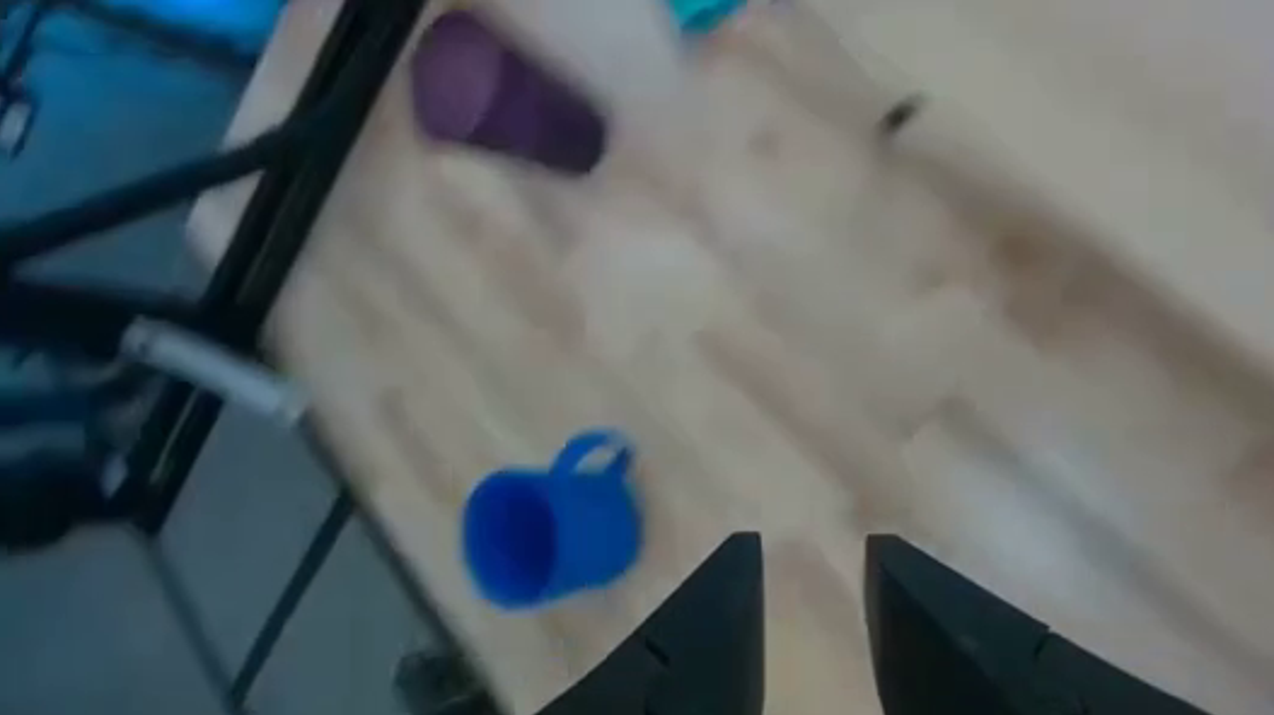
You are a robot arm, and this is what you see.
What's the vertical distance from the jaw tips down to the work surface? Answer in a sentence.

The tips are 34.3 cm up.

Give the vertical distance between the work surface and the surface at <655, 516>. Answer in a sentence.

It's 0.0 cm up.

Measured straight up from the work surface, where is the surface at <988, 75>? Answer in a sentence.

It's 14.8 cm up.

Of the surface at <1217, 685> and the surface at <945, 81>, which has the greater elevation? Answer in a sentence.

It's the surface at <945, 81>.

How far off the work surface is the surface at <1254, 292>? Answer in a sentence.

It's 14.8 cm up.

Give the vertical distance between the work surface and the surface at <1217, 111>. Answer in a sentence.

Its height is 14.8 cm.

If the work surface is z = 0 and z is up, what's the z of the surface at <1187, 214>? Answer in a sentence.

Its height is 14.8 cm.

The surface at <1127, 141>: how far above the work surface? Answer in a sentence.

Its height is 14.8 cm.

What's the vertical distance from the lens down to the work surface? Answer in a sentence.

It's 44.4 cm up.

